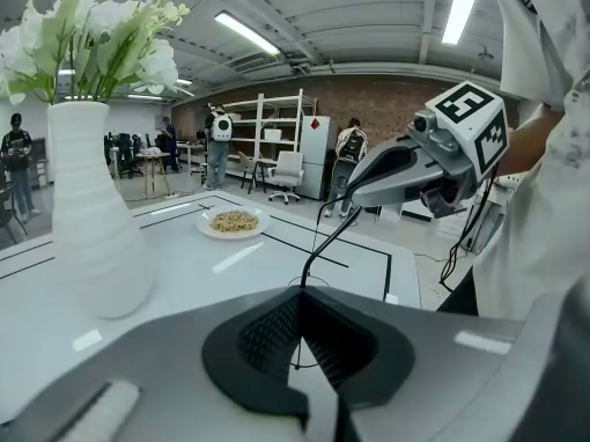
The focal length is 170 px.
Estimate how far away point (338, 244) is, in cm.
32.6
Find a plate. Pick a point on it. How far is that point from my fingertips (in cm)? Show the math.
Where the fingertips would meet: at (310, 280), depth: about 11.0 cm
Plate: at (204, 222), depth: about 32.5 cm
Forward = object depth - fingertip depth = 32.5 - 11.0 = 21.5 cm
Right of the fingertips: about -20.0 cm
Down from the fingertips: about -0.8 cm
Distance = sqrt(forward^2 + right^2 + down^2) = sqrt(21.5^2 + (-20.0)^2 + (-0.8)^2) = 29.4 cm
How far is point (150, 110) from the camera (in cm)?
427.0
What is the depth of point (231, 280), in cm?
20.8
